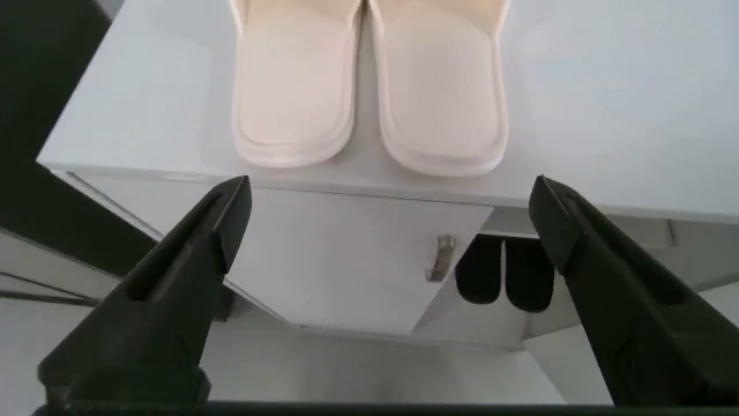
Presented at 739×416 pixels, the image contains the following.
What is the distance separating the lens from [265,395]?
2.863ft

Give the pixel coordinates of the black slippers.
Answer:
(529, 277)

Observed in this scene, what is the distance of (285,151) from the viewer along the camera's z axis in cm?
28.4

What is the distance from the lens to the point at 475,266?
62.2cm

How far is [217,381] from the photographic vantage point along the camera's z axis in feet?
2.923

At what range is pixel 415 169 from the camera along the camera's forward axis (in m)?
0.271

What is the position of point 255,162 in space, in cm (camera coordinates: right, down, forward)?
(-8.4, -3.4, 28.3)

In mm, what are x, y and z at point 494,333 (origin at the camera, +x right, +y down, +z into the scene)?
(264, 263, 785)

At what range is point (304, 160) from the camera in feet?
0.919

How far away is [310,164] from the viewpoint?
27.7 centimetres

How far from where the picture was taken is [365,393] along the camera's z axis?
0.871m

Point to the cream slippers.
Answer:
(433, 93)

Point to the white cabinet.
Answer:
(624, 104)
